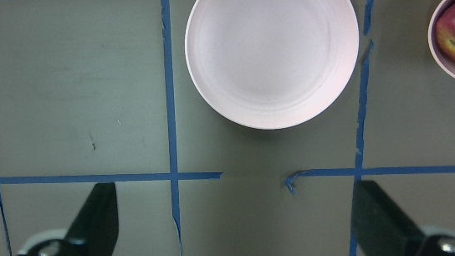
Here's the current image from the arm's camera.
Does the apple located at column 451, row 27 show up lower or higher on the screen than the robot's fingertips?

higher

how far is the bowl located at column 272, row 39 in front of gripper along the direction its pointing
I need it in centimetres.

~32.2cm

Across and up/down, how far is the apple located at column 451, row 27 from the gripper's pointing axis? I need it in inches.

right 9.8in and up 2.3in

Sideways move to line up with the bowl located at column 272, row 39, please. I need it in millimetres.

right 60mm

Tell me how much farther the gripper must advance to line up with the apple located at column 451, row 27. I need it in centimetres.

~29.0cm

